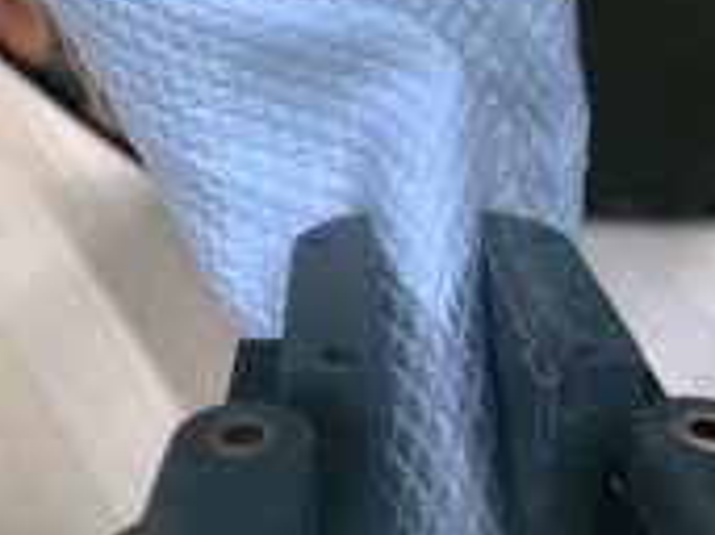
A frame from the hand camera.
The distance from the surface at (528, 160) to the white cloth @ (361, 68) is 2.4 centimetres.
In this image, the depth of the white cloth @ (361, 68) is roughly 9.8 centimetres.
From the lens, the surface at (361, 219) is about 9.7 centimetres away.
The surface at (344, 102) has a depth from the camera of 10.0 centimetres.
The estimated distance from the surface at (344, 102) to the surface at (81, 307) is 9.0 centimetres.
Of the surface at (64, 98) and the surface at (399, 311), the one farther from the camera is the surface at (64, 98).
